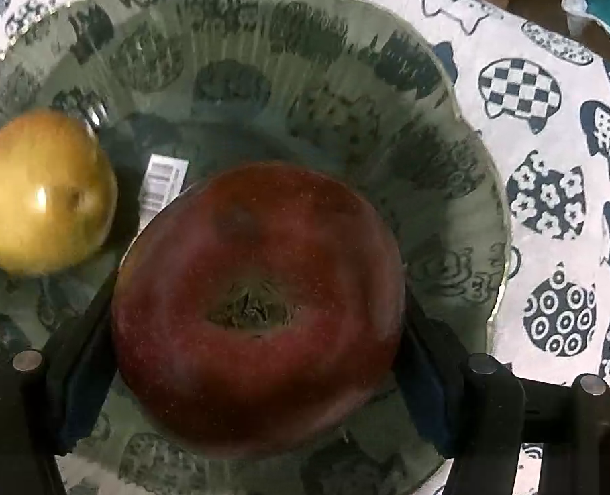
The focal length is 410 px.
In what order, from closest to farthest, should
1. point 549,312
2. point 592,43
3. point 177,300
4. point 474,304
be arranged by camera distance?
1. point 177,300
2. point 474,304
3. point 549,312
4. point 592,43

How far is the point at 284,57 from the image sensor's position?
0.177 metres

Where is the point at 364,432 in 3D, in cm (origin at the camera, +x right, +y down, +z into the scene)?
(2.4, 7.1, 14.6)

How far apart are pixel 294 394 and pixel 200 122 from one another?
146mm

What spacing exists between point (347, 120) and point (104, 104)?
12.6 centimetres

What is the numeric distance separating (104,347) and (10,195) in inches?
3.10

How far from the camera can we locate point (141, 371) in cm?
7.9

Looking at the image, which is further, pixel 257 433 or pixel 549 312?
pixel 549 312

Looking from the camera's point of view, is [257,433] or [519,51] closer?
[257,433]

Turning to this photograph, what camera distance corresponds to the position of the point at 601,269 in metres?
0.152

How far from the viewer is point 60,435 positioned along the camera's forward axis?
0.062m

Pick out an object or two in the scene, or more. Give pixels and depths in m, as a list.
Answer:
- green patterned plate (325, 36): 0.167 m
- dark red apple (258, 312): 0.077 m
- yellow pear (43, 190): 0.125 m

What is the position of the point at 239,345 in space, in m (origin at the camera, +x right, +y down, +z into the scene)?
(-0.012, 0.019, 0.075)

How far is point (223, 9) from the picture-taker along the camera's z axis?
176 millimetres

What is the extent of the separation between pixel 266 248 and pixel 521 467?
6.18 inches

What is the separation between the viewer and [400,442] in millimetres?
140

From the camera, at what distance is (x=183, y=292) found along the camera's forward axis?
78 millimetres

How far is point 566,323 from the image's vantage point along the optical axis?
145mm
